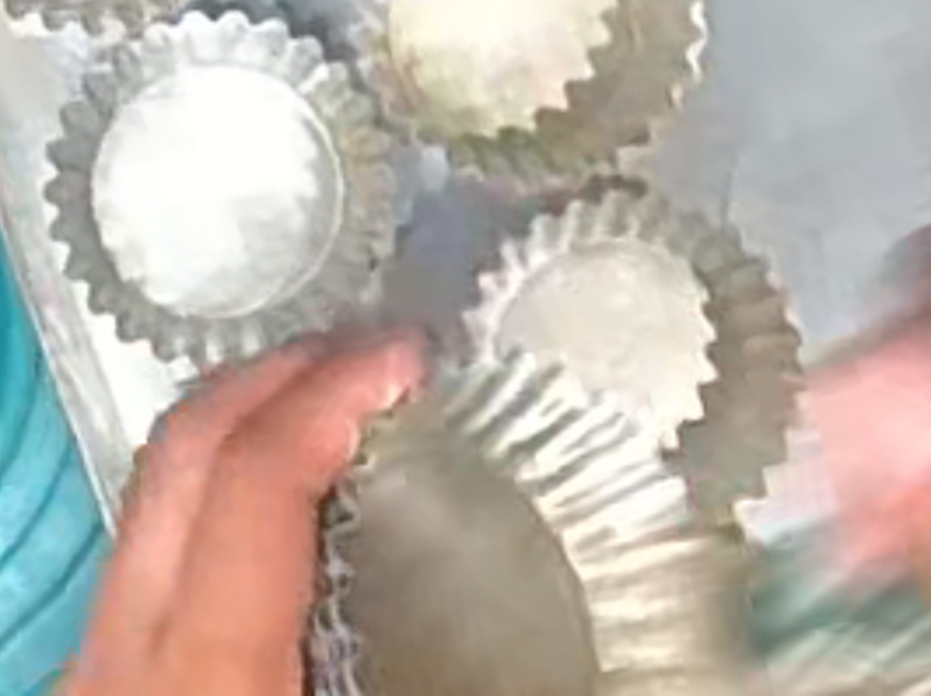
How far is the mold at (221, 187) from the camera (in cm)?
58.2
